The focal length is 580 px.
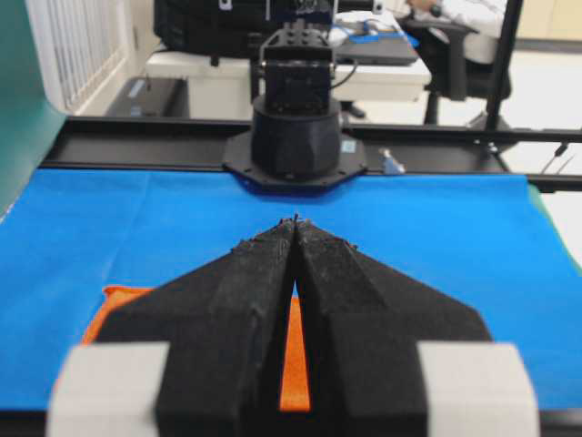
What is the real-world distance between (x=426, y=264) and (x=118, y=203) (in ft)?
1.289

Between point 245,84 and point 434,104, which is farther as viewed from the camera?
point 434,104

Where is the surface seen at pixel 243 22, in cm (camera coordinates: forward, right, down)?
(168.3, -10.9, -56.0)

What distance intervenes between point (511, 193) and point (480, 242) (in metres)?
0.136

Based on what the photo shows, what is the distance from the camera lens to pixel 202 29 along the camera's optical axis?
1.717 m

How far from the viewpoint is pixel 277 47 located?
0.760m

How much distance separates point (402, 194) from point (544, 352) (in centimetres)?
30.0

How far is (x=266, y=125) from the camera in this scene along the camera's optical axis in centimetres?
78.4

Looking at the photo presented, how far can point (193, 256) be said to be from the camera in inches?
25.65

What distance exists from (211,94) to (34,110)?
0.946 metres

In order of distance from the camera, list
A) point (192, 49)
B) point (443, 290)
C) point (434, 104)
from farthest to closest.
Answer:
point (434, 104), point (192, 49), point (443, 290)

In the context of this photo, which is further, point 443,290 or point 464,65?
point 464,65

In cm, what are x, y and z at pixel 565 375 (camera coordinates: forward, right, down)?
(50.6, 25.0, 14.1)

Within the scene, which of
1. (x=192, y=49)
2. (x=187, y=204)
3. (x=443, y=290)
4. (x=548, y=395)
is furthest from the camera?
(x=192, y=49)

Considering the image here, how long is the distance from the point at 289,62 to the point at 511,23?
0.409 m

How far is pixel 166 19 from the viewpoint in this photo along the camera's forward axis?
1735mm

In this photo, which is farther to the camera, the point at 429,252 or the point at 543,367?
the point at 429,252

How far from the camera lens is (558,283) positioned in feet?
2.025

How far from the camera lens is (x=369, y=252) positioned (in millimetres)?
661

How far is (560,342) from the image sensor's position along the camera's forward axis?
1.774 feet

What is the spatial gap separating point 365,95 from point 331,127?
0.917 m

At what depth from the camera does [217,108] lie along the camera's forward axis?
181.5 cm

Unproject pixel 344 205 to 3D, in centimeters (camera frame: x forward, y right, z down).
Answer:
(75.0, 8.2, -1.2)
